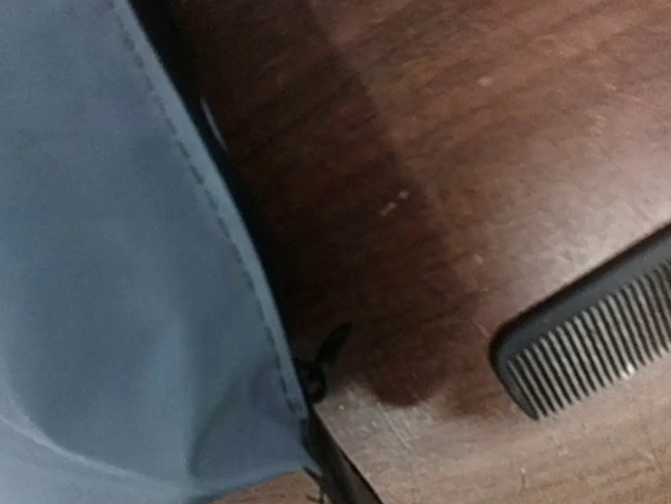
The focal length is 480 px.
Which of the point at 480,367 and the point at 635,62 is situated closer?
the point at 635,62

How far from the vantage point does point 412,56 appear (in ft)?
0.300

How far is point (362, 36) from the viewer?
9.2 cm

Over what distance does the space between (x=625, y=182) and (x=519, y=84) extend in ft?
0.100

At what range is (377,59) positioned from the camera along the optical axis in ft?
0.306

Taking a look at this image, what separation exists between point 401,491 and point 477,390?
3.9 cm

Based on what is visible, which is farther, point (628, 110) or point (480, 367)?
point (480, 367)

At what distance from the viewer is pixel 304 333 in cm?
11.4

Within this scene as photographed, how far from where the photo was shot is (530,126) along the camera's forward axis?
90 millimetres

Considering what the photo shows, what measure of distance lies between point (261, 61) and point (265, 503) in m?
0.124

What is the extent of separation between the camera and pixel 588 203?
0.092 meters

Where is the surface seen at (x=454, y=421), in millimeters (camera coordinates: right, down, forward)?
(29, 42, 112)

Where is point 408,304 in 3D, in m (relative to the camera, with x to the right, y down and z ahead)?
(0.016, 0.012, 0.106)

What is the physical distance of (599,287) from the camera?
0.312 feet

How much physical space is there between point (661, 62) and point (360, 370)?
0.098m

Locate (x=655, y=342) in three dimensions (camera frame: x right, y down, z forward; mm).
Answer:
(75, 20, 96)

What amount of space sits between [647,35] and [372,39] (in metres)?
0.058

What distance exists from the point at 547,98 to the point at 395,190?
3.7 centimetres

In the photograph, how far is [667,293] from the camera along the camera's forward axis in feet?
0.302

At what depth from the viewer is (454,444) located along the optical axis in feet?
0.374
